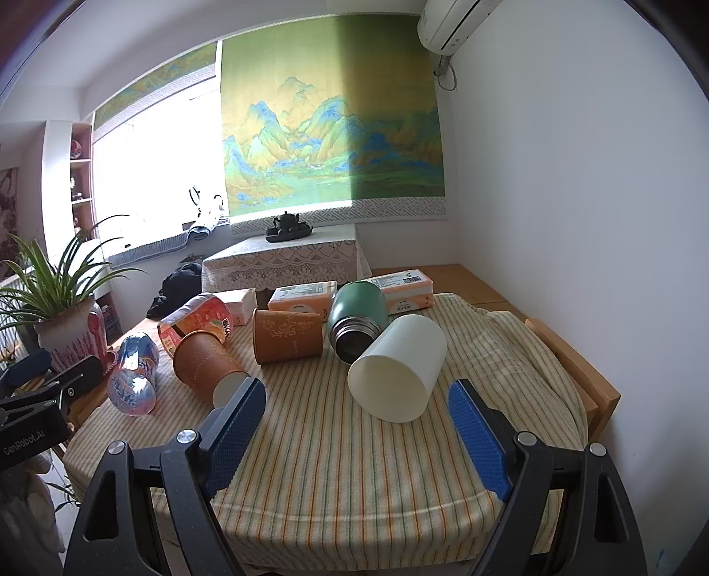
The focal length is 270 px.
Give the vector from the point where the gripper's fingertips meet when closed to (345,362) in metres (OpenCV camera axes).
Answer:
(-0.012, 0.027, 0.178)

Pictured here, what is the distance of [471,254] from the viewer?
5.304 feet

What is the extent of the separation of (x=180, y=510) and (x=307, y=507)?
0.160m

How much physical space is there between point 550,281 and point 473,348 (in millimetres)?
807

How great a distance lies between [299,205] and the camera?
169.8cm

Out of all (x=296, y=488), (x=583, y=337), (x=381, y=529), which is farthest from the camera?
(x=583, y=337)

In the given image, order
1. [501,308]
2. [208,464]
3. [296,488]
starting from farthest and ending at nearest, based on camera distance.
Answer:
[501,308] > [296,488] > [208,464]

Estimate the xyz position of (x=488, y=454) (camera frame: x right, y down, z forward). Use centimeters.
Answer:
(4.2, 4.7, 7.0)

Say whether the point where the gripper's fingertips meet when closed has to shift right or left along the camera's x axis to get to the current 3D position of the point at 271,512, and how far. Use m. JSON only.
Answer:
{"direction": "left", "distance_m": 0.064}

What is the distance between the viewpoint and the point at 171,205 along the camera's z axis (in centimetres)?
224.3

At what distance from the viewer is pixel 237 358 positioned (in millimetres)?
361

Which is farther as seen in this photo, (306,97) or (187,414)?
(306,97)

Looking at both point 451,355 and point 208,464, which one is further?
point 451,355

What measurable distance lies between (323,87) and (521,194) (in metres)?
1.387

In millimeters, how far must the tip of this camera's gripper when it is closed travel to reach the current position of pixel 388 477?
114

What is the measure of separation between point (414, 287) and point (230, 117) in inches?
73.58

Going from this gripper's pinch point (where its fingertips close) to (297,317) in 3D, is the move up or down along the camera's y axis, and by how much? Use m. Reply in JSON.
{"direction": "up", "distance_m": 0.023}

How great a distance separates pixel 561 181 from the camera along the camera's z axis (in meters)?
0.671

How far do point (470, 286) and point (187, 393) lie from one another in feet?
4.777

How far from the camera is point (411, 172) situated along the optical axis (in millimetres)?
1611

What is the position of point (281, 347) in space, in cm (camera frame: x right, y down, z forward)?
(-9.1, 4.9, 32.3)

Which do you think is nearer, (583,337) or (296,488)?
(296,488)

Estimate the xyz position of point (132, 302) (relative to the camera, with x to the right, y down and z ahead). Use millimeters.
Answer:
(-2105, -39, 1940)

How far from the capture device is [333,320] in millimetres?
318

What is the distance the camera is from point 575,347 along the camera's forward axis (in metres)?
0.718

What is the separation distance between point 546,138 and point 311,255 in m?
1.063

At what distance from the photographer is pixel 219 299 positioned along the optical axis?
37.4 cm
